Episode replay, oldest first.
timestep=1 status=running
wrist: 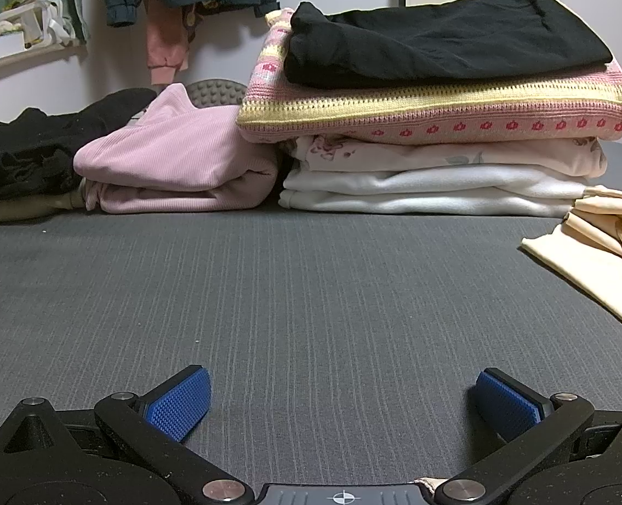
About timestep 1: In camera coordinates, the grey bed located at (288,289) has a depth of 7.4 inches.
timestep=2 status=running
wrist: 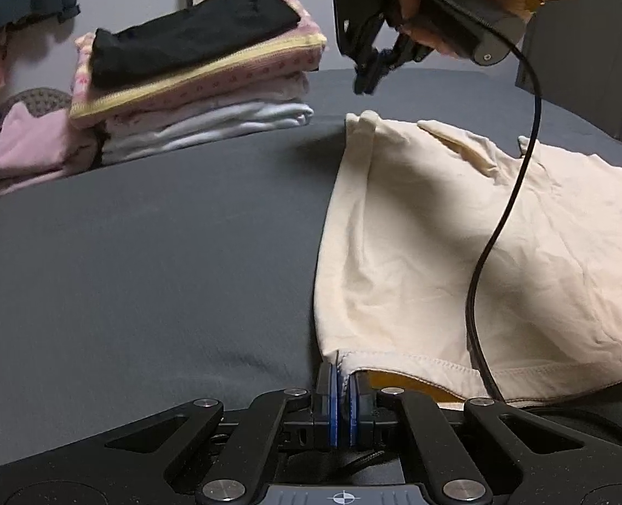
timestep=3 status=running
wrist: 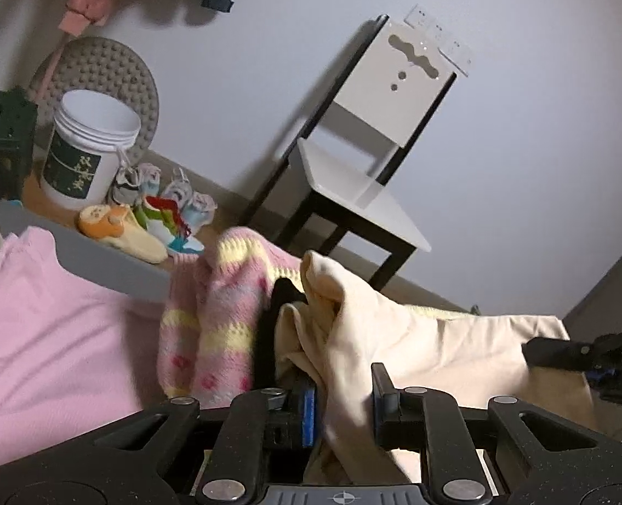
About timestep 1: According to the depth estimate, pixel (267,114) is 8.7 inches from the camera.
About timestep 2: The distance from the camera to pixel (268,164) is 14.7 inches.
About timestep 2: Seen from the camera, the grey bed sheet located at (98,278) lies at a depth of 9.7 inches.
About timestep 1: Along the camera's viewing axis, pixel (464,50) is 8.2 inches out.
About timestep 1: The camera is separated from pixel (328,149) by 9.2 inches.
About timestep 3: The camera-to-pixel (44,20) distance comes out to 35.3 inches.
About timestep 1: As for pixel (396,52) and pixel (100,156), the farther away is pixel (100,156).
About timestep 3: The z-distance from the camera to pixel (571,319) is 82.3 inches.
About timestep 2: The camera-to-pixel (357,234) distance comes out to 11.0 inches.
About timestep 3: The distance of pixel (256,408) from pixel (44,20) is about 54.9 inches.
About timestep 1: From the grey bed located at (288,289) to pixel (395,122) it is 4.4 inches.
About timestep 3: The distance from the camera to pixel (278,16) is 44.0 inches.
